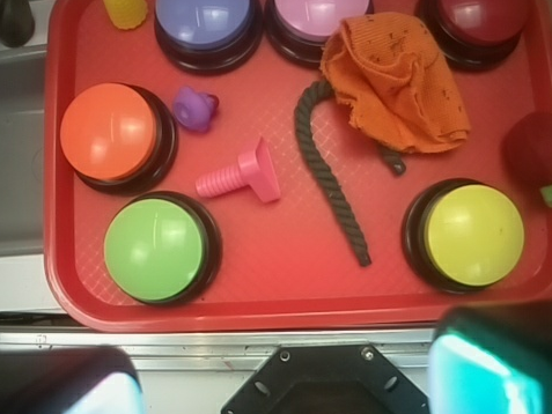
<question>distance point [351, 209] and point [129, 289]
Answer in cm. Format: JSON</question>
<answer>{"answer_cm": 16.9}</answer>
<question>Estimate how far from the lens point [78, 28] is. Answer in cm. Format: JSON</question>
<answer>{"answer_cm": 32.1}</answer>
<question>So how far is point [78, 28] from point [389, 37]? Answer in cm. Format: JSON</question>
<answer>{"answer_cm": 25.3}</answer>
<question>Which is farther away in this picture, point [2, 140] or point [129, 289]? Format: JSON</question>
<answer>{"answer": "point [2, 140]"}</answer>
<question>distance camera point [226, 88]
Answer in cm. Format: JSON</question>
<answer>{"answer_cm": 31.0}</answer>
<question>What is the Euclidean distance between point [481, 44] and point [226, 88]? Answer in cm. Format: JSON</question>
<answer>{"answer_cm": 20.0}</answer>
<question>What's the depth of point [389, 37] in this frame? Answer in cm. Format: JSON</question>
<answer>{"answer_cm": 27.1}</answer>
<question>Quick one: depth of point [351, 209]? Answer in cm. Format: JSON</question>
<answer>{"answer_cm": 28.6}</answer>
